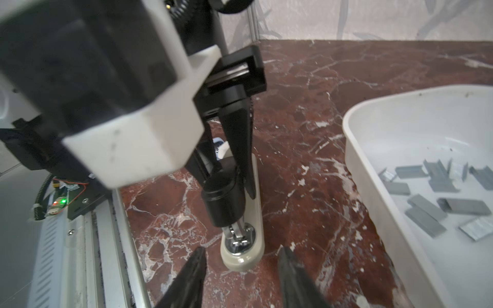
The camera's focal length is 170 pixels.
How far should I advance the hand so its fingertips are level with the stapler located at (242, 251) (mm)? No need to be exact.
29
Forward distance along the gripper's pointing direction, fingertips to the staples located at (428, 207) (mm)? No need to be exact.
70
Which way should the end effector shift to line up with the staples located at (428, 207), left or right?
right
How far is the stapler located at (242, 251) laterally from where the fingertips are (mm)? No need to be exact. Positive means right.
3
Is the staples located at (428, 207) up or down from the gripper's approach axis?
down
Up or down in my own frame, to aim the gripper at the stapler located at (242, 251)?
down
